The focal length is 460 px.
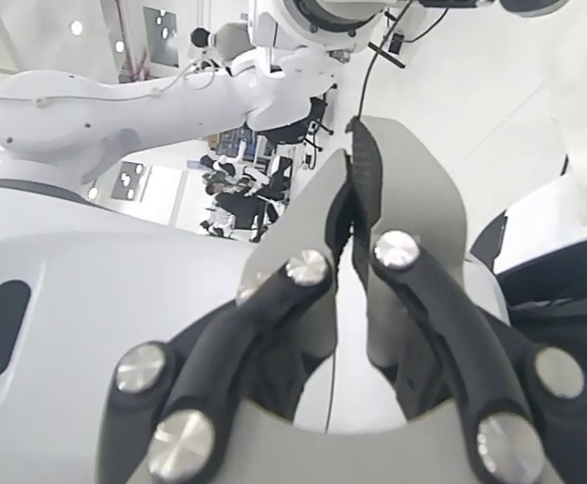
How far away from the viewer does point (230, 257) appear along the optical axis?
1.556ft

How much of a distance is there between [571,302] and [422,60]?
76.07 inches

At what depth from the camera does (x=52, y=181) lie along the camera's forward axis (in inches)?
19.71

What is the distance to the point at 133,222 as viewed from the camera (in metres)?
0.464

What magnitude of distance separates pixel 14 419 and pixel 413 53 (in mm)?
2565

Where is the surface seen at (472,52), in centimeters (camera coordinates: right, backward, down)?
(80.9, -166.9, -83.5)

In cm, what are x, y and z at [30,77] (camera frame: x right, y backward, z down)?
(-29.1, -50.2, -19.1)

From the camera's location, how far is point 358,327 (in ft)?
1.356

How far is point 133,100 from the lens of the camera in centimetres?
54.8

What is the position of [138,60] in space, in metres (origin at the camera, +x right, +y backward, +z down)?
(-2.192, -6.227, -2.701)

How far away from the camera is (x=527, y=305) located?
30.63 inches

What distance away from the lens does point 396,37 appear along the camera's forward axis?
2.708 m

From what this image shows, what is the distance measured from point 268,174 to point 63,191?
4.203m

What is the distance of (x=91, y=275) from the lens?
0.410m

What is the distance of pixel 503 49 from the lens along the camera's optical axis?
1431 mm

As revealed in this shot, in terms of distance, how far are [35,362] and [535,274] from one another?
0.716 m
